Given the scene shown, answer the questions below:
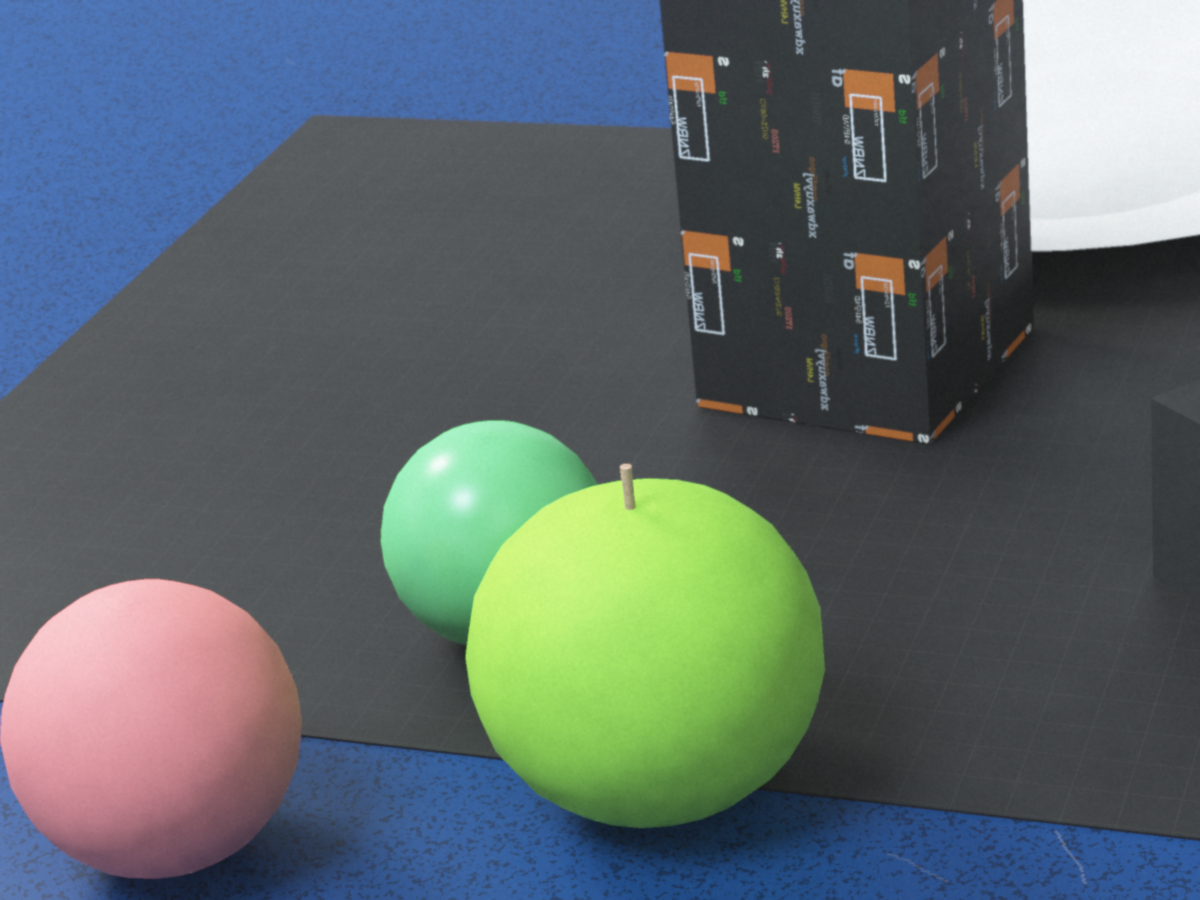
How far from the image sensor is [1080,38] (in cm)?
105.1

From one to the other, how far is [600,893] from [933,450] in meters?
0.211

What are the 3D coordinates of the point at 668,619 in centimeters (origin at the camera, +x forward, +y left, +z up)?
(61.9, -1.4, -3.6)

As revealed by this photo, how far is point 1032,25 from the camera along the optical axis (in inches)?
41.77

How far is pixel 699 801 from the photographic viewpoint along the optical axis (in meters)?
0.635

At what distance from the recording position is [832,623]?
28.74 inches

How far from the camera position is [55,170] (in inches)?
41.78

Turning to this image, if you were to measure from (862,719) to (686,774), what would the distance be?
7.8 cm

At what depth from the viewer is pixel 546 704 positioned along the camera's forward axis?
24.59 inches

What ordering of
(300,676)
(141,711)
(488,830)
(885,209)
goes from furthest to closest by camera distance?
(885,209)
(300,676)
(488,830)
(141,711)

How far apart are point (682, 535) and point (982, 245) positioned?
22.2cm

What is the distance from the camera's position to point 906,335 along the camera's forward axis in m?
0.795

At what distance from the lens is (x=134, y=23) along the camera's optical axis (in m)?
1.200

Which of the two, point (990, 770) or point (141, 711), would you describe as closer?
point (141, 711)

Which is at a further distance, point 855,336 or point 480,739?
point 855,336

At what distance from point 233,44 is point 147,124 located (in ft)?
0.277

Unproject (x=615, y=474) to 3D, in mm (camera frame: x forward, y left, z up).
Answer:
(811, -4, -7)
